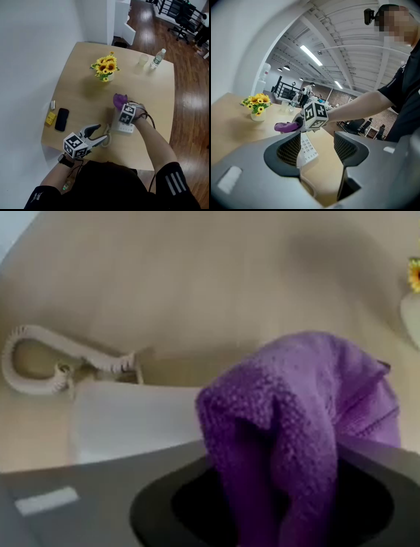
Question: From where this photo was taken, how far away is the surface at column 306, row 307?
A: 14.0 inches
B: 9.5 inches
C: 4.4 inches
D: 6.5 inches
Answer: B

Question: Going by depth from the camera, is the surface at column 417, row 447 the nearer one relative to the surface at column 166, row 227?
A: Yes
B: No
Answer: A

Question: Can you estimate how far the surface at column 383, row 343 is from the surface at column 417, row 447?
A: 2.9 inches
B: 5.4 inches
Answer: B

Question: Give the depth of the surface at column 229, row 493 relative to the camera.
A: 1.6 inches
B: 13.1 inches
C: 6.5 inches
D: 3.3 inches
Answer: D

